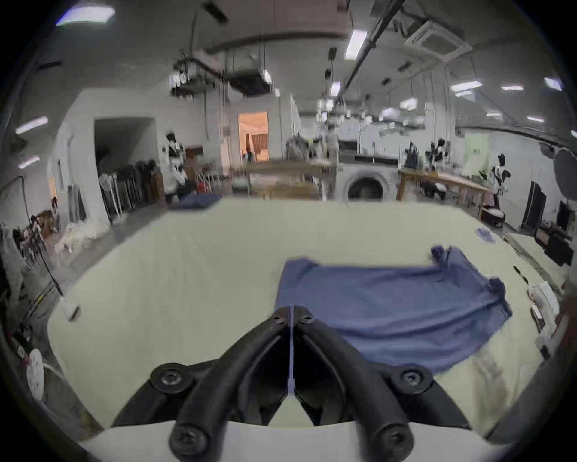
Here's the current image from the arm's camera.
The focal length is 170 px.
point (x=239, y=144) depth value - 5.87 metres
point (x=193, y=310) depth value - 0.29 metres
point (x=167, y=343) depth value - 0.22 metres
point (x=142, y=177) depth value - 3.18 metres
